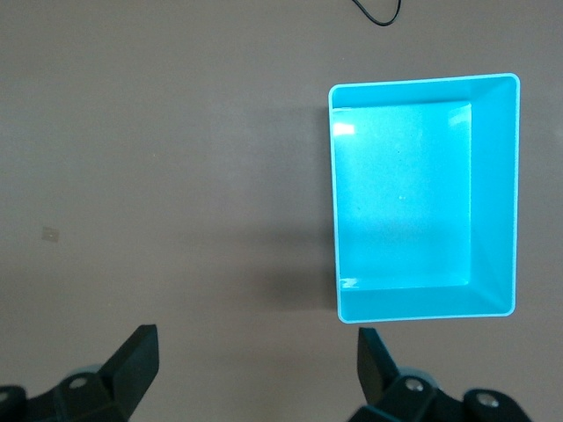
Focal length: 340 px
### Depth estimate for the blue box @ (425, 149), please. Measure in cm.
53.3 centimetres

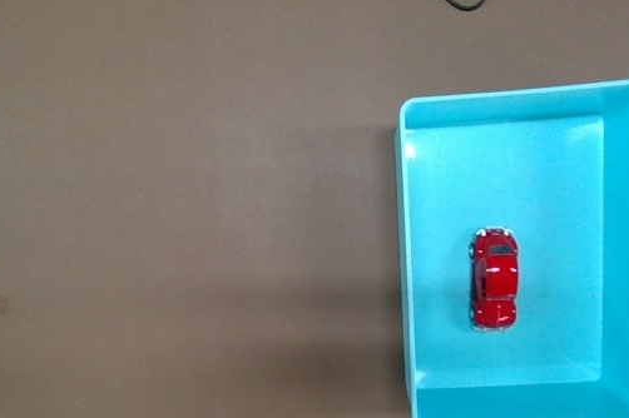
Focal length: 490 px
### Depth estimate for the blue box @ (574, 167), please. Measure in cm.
52.1 centimetres

